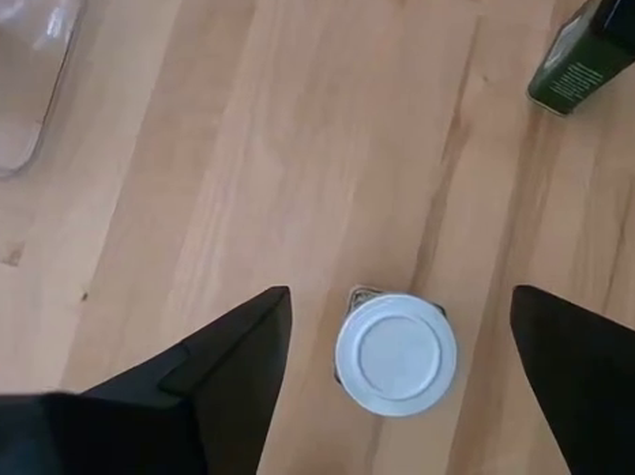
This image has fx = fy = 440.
<question>What's the forward offset of the white round cap from the fingertips along the tool axis? Tell me briefly.</question>
<answer>The white round cap: 0.04 m.</answer>
<question>gripper cam: up or down to line up with the white round cap? Tell me briefly.</question>
<answer>The answer is down.</answer>
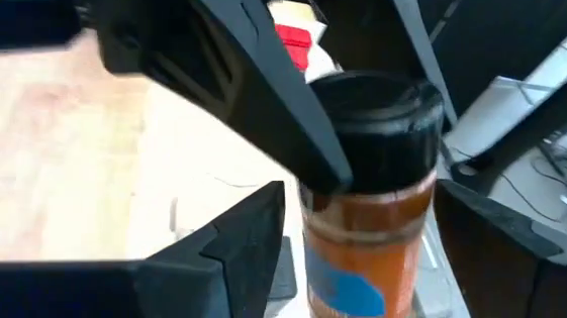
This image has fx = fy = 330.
<question>gripper cam: up or down to line up with the black cap? Tell me briefly.</question>
<answer>The answer is up.</answer>
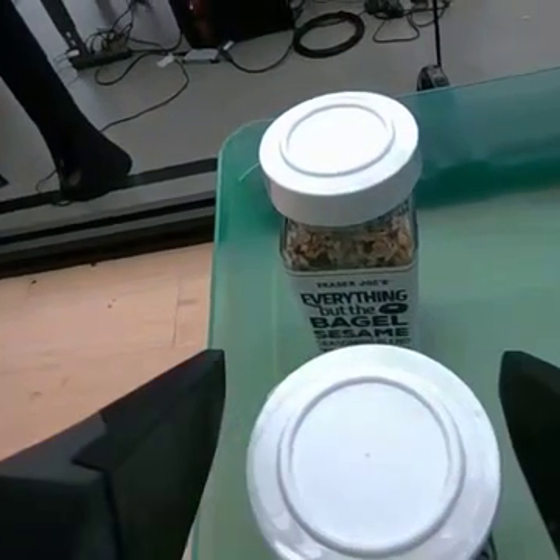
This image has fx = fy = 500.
<question>gripper cam: up or down to line up with the jar @ column 338, row 147? Tell me briefly.</question>
<answer>The answer is up.</answer>
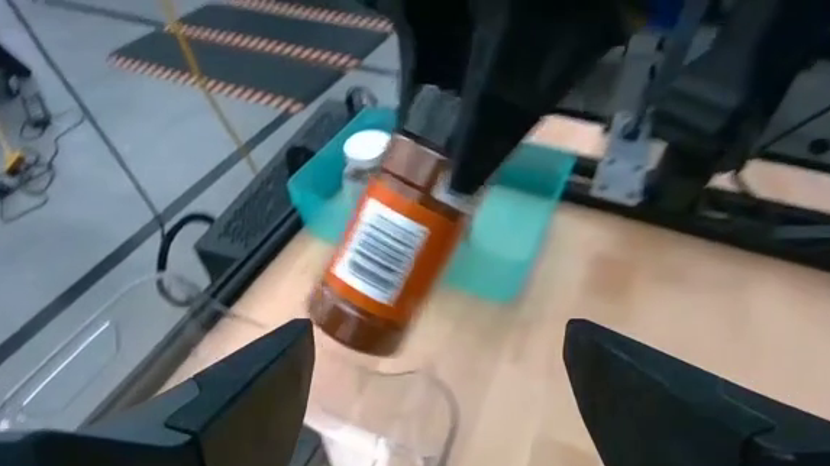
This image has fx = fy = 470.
<question>gripper cam: up or down to line up with the lid @ column 367, row 143? Tell me briefly.</question>
<answer>The answer is up.</answer>
